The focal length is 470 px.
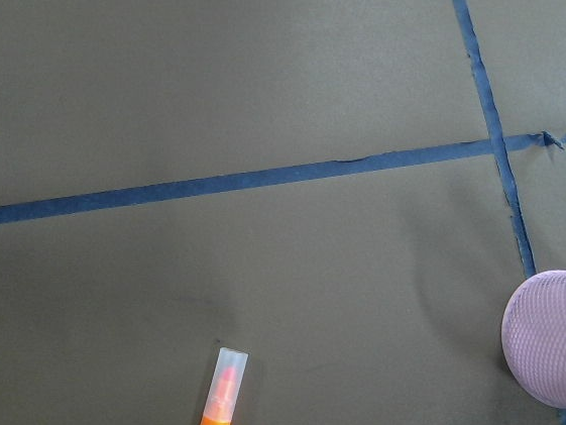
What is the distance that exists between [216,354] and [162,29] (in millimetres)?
200

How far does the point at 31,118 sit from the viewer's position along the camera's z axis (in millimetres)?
276

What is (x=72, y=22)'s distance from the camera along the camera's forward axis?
0.29 metres

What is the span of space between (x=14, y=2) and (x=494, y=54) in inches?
12.21

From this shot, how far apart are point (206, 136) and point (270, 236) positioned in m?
0.07

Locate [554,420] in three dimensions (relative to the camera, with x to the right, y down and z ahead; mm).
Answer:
(162, 124, 274)

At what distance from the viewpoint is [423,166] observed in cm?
29.7

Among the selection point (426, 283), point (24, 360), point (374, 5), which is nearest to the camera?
point (24, 360)

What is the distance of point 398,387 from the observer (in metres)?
0.27

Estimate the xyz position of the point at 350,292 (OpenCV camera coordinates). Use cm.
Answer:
(4.0, 4.7, 27.6)

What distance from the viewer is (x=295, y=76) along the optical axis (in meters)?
0.30

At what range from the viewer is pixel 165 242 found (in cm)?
27.0

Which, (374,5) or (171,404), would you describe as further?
(374,5)

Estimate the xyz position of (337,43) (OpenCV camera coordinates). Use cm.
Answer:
(3.6, -11.0, 30.8)

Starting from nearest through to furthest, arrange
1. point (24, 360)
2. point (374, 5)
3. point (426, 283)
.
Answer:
1. point (24, 360)
2. point (426, 283)
3. point (374, 5)

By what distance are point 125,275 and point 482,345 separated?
0.700 ft

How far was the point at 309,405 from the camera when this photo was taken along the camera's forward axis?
26.1 cm

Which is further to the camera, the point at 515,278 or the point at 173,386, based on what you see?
the point at 515,278

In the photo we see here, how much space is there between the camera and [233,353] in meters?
0.26

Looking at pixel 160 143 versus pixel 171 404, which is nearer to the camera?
pixel 171 404

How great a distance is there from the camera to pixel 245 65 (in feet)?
0.98

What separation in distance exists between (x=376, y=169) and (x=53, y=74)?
0.20 metres

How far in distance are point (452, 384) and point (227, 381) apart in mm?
131
